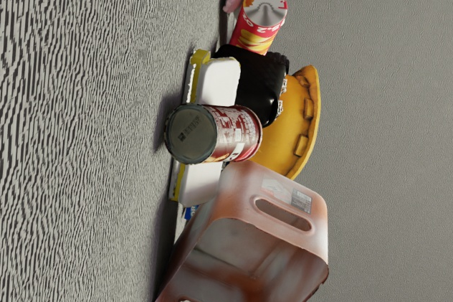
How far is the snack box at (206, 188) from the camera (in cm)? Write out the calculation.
Opposite edges: (186, 165), (186, 221)
Physical size: about 10.1 cm
Apparent size = 221 - 165 = 56 px
Focal length: about 660 px
Distance from the camera = focal length * physical size / apparent size = 660 * 10.1 / 56 = 119.0 cm
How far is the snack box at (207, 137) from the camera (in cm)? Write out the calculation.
Opposite edges: (164, 133), (262, 133)
Physical size: about 11.5 cm
Apparent size = 262 - 164 = 98 px
Distance from the camera = focal length * physical size / apparent size = 660 * 11.5 / 98 = 77.4 cm
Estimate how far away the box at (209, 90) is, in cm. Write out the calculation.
Opposite edges: (208, 51), (183, 207)
Physical size: about 20.6 cm
Apparent size = sqrt((208 - 183)^2 + (207 - 51)^2) = 158 px
Distance from the camera = focal length * physical size / apparent size = 660 * 20.6 / 158 = 86.1 cm
